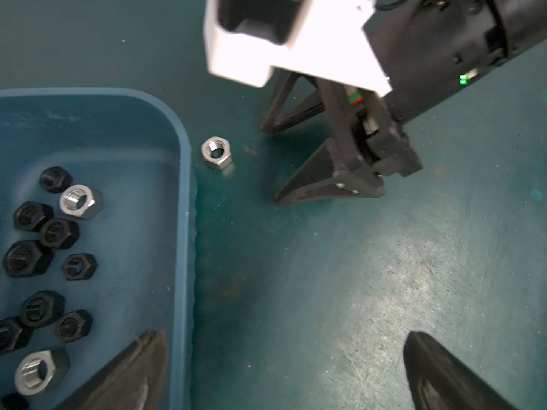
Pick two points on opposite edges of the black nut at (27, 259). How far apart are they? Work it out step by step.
Real size ≈ 2.4 cm
Edge pixels: (27, 240), (27, 276)
Size in pixels = 276 - 240 = 36 px
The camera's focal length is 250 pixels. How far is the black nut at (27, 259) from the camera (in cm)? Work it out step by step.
Distance from the camera = focal length · real size / size in pixels = 250 · 2.4 / 36 = 16.7 cm
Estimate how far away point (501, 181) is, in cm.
23.8
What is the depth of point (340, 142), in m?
0.14
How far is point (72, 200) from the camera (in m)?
0.20
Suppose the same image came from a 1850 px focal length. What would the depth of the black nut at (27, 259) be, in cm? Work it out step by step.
Distance from the camera = focal length · real size / size in pixels = 1850 · 2.4 / 36 = 123.3 cm
